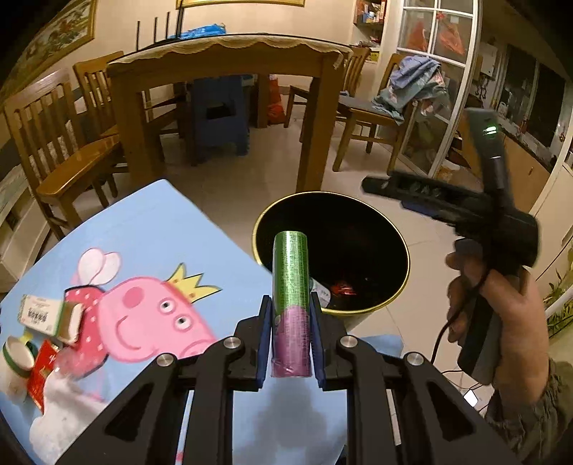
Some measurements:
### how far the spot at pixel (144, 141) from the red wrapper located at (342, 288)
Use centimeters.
Around 80.4 cm.

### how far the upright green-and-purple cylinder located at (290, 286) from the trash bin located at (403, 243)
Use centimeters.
Around 29.1 cm.

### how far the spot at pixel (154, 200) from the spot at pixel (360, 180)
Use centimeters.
Around 128.3 cm.

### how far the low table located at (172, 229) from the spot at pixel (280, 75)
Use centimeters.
Around 216.9 cm.

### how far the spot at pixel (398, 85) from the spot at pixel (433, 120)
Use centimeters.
Around 54.4 cm.

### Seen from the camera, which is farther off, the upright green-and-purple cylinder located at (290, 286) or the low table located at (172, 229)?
The low table, it's more distant.

